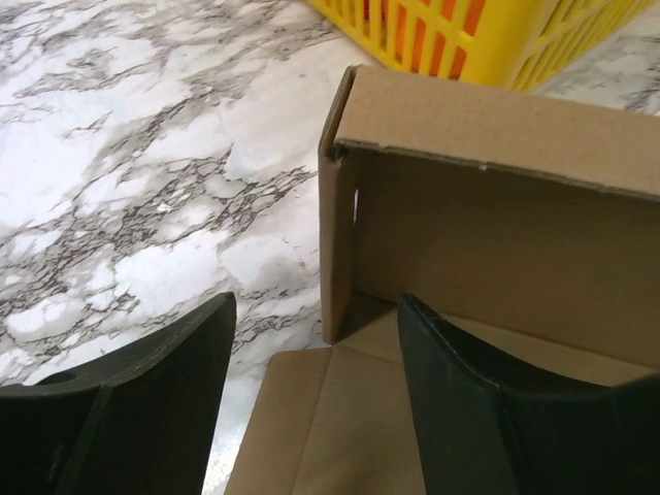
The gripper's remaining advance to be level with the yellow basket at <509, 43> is 102 mm.
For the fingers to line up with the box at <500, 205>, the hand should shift 61 mm right.
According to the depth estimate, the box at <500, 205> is 131 mm from the camera.
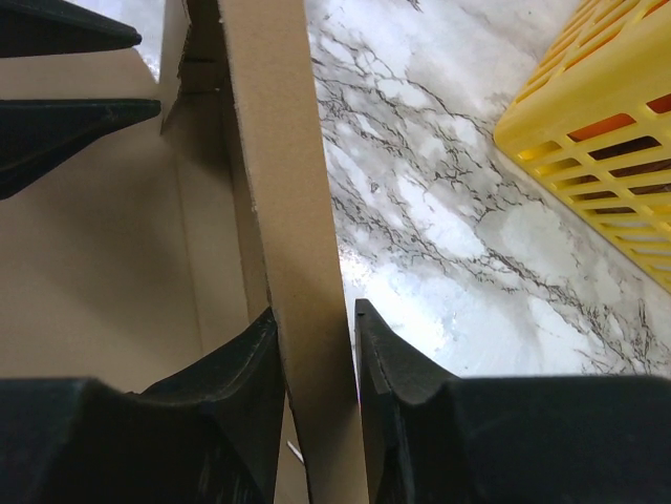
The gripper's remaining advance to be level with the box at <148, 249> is 73 mm.
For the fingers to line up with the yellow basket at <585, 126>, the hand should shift 119 mm right.
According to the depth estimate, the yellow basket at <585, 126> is 185 mm from the camera.
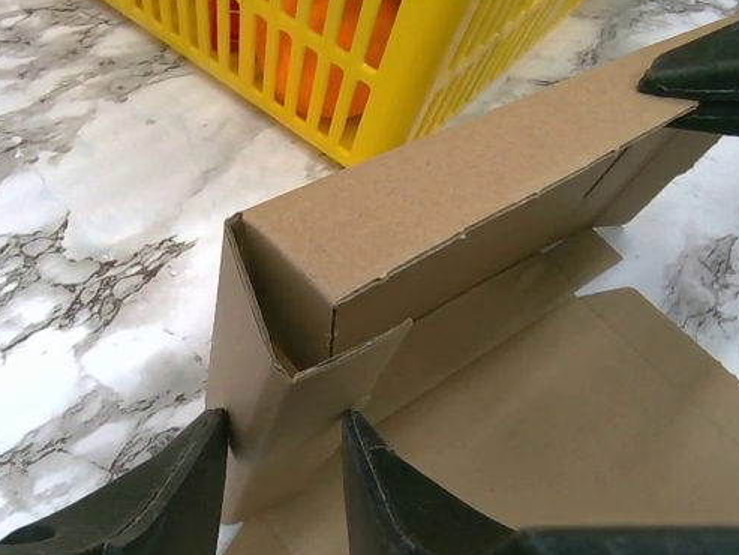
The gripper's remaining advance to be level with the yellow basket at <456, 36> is 149 mm.
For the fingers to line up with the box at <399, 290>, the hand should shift 24 mm right.
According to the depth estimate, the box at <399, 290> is 113 mm from the camera.
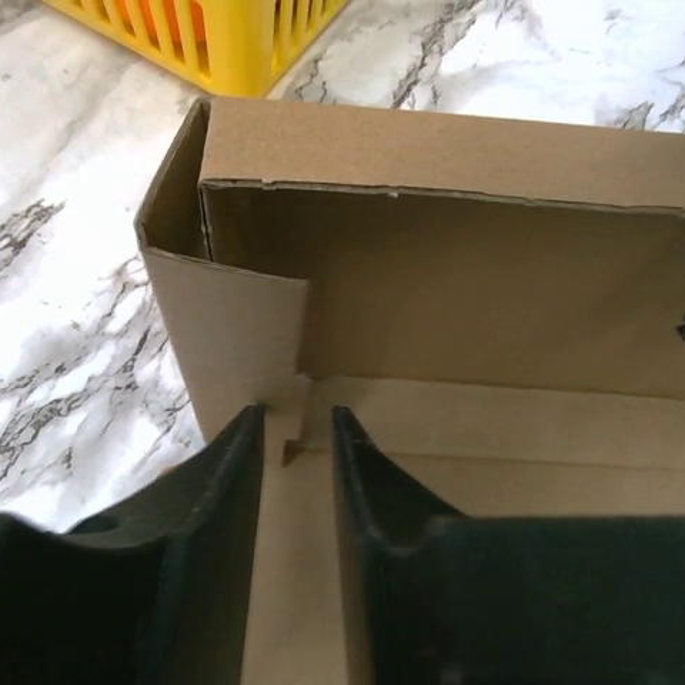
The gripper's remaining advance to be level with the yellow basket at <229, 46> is 159 mm.
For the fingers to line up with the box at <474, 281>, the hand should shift 42 mm right.
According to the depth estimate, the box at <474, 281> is 128 mm from the camera.
